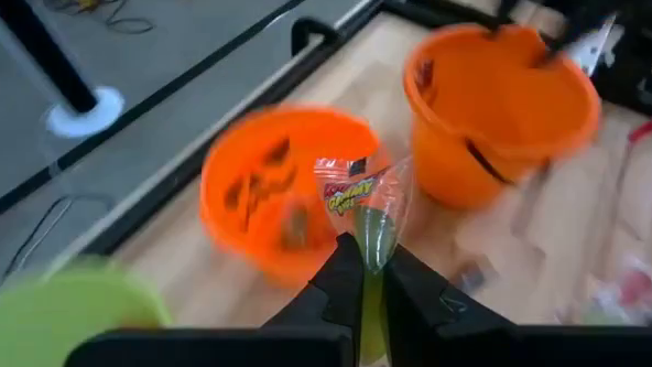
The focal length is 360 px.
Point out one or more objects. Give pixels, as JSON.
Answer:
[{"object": "green-and-red wrapped candy", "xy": [365, 207]}]

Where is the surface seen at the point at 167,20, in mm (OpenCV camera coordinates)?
(-925, -955, 2126)

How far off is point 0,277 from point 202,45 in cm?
138.1

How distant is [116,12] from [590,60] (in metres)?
2.478

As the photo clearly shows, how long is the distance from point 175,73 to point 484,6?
1.645 metres

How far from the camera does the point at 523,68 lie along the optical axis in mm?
357

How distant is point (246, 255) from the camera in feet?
0.779

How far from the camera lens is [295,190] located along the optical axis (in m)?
0.388

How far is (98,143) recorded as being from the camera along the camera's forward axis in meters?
1.589

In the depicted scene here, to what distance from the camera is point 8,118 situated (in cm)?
168.3

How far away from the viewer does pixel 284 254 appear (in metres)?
0.354

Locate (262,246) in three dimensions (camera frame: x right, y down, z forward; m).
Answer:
(-0.063, 0.063, 0.357)

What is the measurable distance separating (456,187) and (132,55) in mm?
2090

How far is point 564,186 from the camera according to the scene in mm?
409

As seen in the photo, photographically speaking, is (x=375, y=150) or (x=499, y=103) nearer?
(x=375, y=150)

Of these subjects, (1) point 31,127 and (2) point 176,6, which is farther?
(2) point 176,6

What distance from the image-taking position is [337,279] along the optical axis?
0.076 metres

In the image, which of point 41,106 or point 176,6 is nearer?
point 41,106
